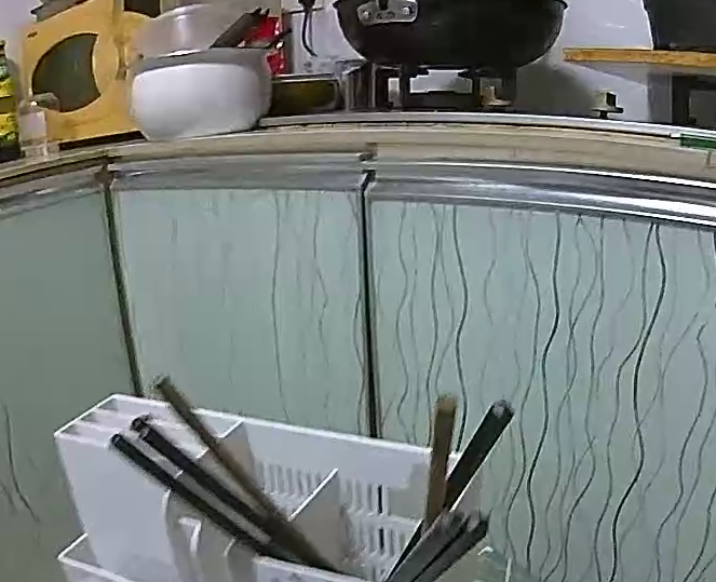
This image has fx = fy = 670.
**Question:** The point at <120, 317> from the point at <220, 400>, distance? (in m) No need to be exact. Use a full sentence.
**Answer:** In the real scene, the point at <120, 317> and the point at <220, 400> are separated by 0.23 m, point to point.

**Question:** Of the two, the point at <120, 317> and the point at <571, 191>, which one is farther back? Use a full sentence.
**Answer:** Of the point at <120, 317> and the point at <571, 191>, the more remote from the camera is the point at <120, 317>.

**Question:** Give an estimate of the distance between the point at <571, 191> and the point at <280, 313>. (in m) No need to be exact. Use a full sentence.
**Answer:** In the real scene, the point at <571, 191> and the point at <280, 313> are separated by 0.37 m, point to point.

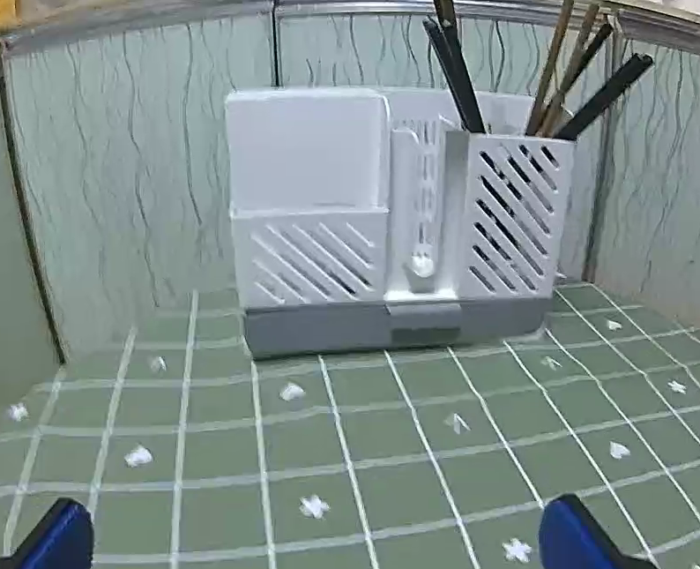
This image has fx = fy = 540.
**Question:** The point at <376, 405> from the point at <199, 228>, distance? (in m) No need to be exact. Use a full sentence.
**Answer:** In the real scene, the point at <376, 405> and the point at <199, 228> are separated by 0.54 m, point to point.

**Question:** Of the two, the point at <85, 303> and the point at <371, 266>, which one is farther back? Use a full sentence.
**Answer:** Of the point at <85, 303> and the point at <371, 266>, the more remote from the camera is the point at <85, 303>.

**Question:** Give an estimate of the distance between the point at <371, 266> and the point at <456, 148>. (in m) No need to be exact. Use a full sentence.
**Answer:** In the real scene, the point at <371, 266> and the point at <456, 148> are separated by 0.10 m, point to point.

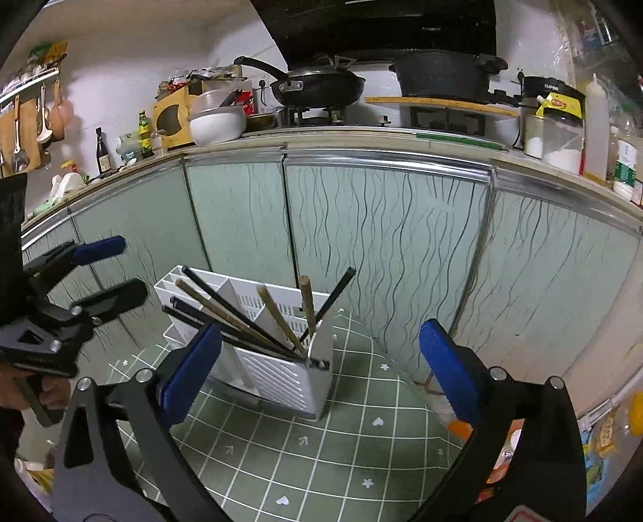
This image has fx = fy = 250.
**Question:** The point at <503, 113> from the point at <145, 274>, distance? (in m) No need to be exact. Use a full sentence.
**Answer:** In the real scene, the point at <503, 113> and the point at <145, 274> are separated by 1.14 m, point to point.

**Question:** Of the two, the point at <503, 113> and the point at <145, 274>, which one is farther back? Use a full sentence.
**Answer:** Of the point at <503, 113> and the point at <145, 274>, the more remote from the camera is the point at <145, 274>.

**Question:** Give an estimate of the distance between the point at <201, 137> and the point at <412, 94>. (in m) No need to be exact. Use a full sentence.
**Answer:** In the real scene, the point at <201, 137> and the point at <412, 94> are separated by 0.63 m, point to point.

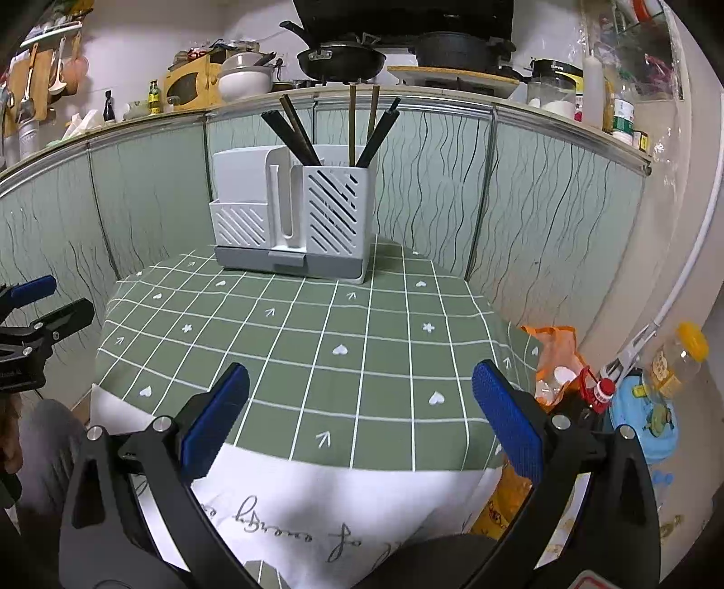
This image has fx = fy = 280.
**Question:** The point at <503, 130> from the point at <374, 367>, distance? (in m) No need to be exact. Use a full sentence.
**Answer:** In the real scene, the point at <503, 130> and the point at <374, 367> are separated by 0.56 m, point to point.

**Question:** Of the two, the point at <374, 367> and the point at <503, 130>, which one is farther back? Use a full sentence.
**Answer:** Of the point at <374, 367> and the point at <503, 130>, the more remote from the camera is the point at <503, 130>.

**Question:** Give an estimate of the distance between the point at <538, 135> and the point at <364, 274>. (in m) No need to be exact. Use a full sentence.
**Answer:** In the real scene, the point at <538, 135> and the point at <364, 274> are separated by 0.50 m, point to point.

